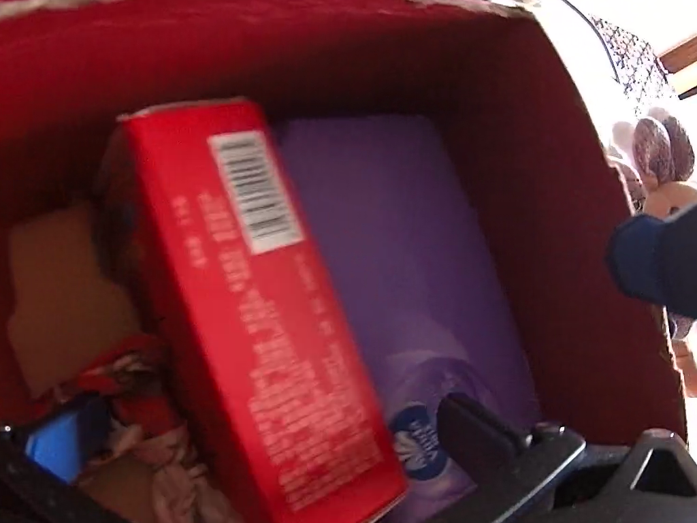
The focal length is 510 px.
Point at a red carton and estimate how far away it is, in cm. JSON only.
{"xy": [272, 387], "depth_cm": 12.8}
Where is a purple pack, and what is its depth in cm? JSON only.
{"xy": [393, 224], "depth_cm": 17.9}
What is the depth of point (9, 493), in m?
0.071
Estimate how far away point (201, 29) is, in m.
0.113
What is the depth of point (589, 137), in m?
0.153
